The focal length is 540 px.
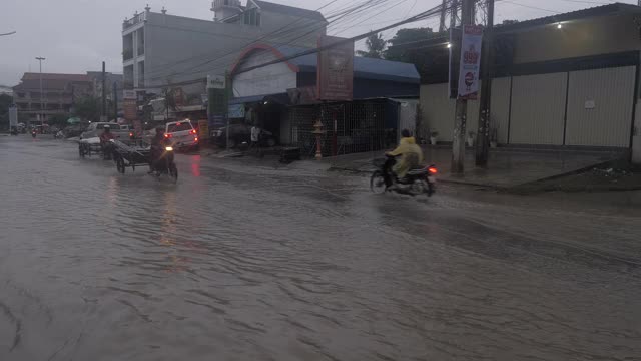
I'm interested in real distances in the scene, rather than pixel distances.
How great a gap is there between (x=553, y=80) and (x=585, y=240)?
13120 mm

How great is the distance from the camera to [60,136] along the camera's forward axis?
209ft

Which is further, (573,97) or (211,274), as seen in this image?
(573,97)

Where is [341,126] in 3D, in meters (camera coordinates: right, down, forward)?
(0.97, -2.53, 25.62)

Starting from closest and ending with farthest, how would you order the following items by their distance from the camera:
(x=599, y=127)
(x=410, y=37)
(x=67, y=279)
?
(x=67, y=279), (x=599, y=127), (x=410, y=37)

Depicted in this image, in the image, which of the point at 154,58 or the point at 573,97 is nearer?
the point at 573,97

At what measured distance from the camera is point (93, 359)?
3816mm

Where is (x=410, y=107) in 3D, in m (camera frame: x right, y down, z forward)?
(4.49, -3.64, 27.22)

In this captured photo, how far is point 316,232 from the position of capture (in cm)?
859

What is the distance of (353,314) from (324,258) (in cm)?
207

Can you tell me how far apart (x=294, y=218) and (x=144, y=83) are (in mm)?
50973

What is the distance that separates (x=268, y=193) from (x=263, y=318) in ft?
30.0

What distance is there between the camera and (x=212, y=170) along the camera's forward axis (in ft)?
67.3

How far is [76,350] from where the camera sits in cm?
397

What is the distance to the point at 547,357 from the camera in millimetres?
3957

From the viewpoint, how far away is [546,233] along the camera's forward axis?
28.8 ft

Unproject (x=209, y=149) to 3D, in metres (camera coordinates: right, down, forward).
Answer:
(-6.93, -1.91, 34.03)

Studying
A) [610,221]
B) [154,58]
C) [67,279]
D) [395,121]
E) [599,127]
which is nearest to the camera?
[67,279]

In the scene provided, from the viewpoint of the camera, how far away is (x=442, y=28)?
85.7ft

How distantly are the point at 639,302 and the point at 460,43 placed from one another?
12.8m

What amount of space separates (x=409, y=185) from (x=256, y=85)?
23.0 m

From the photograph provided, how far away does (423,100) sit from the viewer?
25.4 m

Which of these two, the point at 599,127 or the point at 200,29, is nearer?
the point at 599,127
